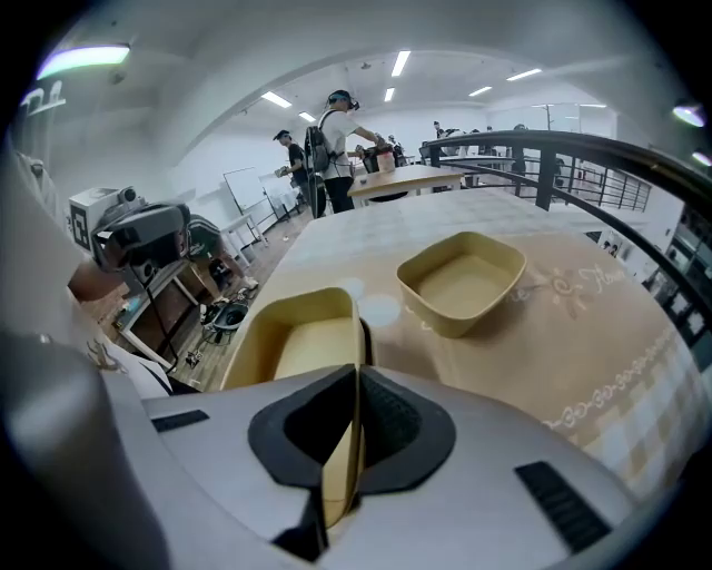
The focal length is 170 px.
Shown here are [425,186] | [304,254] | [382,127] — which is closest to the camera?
[304,254]

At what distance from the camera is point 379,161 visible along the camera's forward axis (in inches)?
61.39

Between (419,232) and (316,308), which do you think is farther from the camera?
(419,232)

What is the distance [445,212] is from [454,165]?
4.139 ft

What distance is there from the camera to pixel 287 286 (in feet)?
1.070

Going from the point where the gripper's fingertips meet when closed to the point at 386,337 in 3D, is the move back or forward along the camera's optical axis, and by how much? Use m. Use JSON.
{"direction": "forward", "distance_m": 0.082}

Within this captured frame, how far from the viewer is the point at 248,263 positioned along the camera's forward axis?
2.594 m

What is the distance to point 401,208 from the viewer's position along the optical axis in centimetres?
50.9

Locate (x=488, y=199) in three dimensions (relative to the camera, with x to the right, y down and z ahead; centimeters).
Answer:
(42.5, -27.3, 43.4)

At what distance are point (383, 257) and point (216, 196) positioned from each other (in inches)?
140.29

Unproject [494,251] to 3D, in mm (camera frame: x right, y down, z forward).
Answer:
(204, -49, 210)

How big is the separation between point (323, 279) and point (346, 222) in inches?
11.59

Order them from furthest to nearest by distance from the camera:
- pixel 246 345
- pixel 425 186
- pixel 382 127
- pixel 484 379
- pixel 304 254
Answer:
pixel 382 127 > pixel 425 186 > pixel 304 254 > pixel 246 345 > pixel 484 379

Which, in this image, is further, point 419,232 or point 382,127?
point 382,127

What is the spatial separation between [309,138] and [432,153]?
1.248 m

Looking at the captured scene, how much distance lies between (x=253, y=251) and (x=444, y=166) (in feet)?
10.302

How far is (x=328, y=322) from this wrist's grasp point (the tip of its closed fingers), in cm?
8.1

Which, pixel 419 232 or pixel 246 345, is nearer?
pixel 246 345

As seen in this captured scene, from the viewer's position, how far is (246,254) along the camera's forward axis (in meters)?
2.612

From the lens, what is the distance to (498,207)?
0.379 metres

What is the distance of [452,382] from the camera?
0.133 m

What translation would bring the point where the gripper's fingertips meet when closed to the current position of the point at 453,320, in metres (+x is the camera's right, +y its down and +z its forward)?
(0.095, -0.019, 0.036)

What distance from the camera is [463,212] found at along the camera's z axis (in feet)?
1.299

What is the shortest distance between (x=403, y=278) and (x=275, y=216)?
16.061 feet

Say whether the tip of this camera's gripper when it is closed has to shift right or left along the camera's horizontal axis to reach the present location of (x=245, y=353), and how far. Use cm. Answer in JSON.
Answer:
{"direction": "left", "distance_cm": 11.3}

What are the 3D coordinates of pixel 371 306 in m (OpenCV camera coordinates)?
(0.017, 0.032, 0.231)

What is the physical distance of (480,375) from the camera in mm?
128
